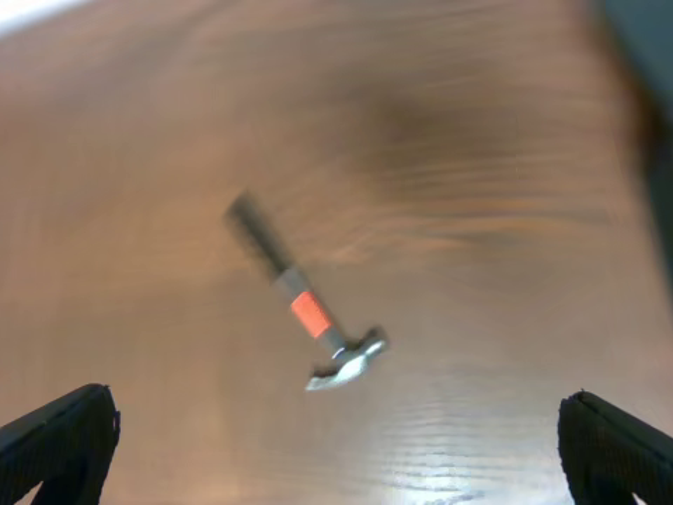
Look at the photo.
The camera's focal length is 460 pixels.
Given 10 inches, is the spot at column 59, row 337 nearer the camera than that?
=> Nope
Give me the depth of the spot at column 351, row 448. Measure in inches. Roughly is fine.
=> 14 inches
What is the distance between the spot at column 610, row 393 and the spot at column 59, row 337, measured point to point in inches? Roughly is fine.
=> 19 inches
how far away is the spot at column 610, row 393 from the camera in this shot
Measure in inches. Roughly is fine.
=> 12 inches
